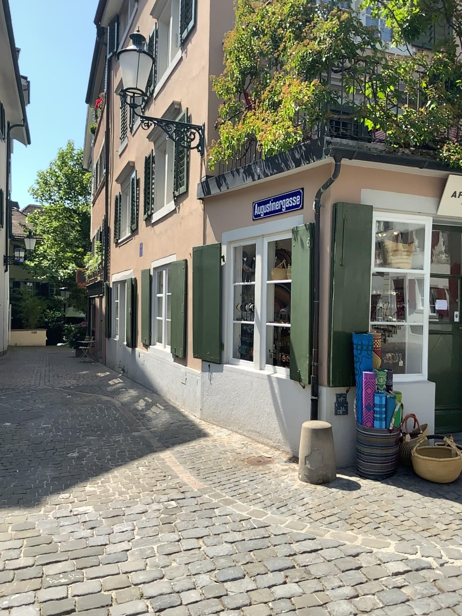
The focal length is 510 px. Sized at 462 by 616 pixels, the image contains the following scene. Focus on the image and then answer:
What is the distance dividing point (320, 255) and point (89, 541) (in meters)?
3.04

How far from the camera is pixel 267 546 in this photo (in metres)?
3.27

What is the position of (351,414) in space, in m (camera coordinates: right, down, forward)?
(1.13, 1.02, 4.86)

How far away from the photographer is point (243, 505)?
3.88 meters

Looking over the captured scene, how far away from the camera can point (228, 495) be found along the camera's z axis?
4.06 meters

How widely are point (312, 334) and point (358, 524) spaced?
176cm

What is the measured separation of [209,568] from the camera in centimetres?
303

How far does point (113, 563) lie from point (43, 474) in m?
1.84

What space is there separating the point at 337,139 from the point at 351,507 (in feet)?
10.5

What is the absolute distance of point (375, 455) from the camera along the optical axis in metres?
4.52

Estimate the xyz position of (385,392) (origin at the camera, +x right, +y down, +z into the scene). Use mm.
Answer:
(1342, 754, 4512)

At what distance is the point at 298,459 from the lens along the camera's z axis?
451cm

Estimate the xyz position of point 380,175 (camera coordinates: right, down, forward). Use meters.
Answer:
(1.39, -1.23, 4.84)

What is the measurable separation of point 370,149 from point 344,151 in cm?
24

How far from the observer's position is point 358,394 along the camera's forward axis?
4.75 metres

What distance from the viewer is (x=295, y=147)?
500 cm

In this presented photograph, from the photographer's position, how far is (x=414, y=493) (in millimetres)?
4129
